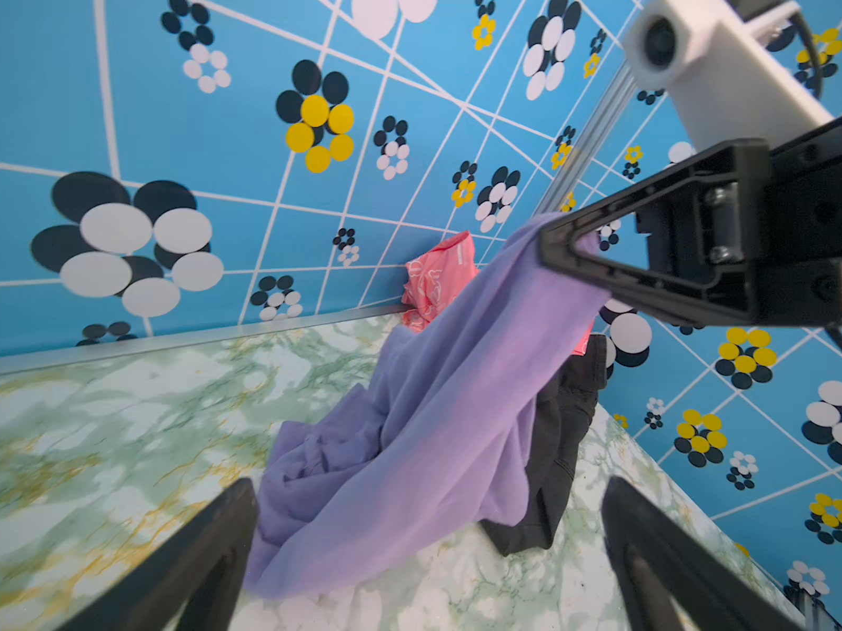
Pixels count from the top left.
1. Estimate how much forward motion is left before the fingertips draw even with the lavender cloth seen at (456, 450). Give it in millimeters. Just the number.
62
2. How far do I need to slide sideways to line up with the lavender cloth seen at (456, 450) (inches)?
right 0.6
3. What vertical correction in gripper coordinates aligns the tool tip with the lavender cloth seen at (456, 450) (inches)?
down 2.2
